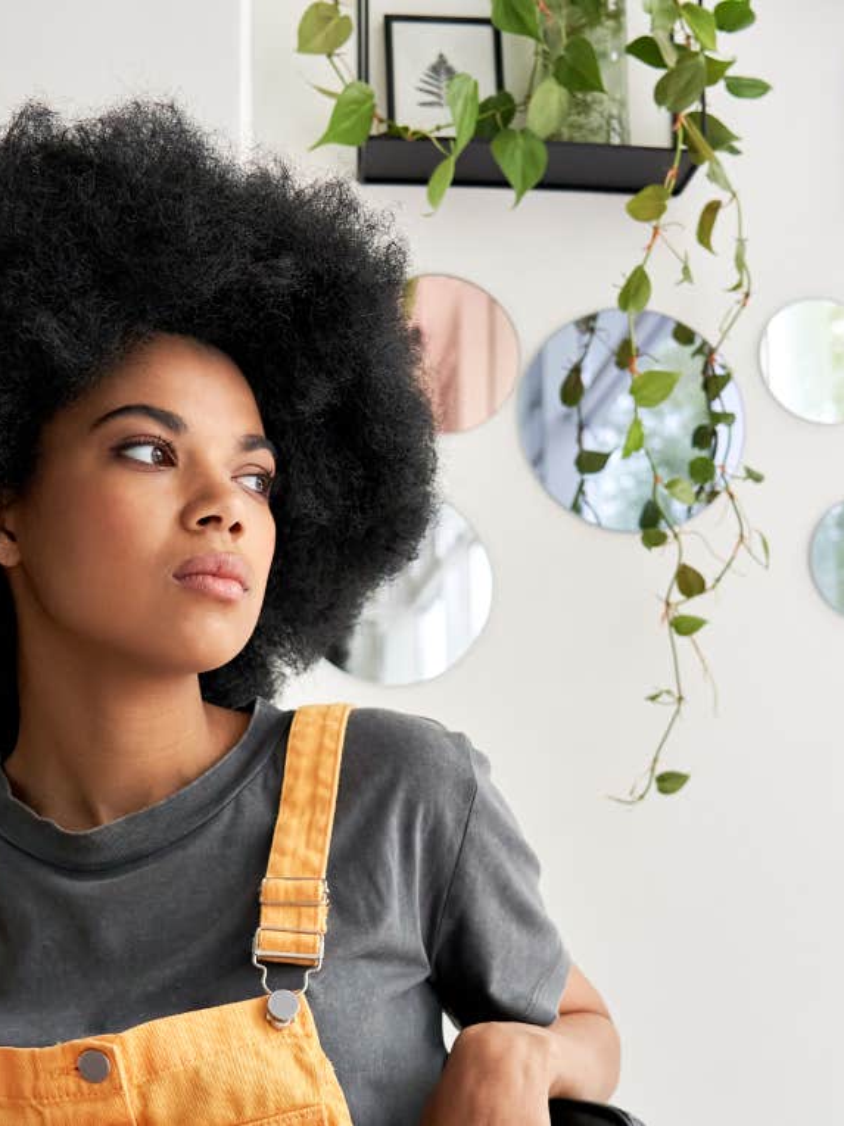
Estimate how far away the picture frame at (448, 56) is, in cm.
191.5
